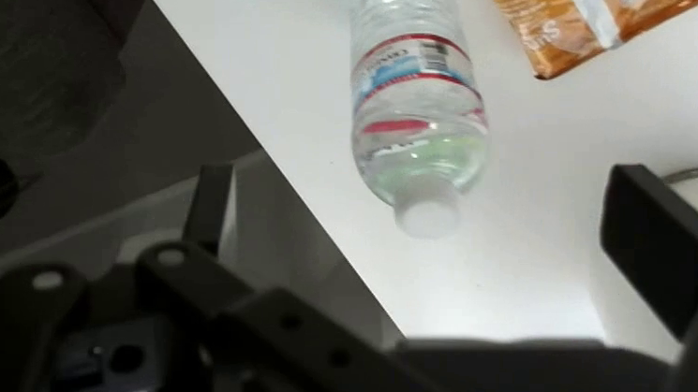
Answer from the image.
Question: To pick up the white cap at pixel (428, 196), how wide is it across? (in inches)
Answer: 1 inch.

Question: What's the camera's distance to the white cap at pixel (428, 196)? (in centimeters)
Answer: 28 centimeters.

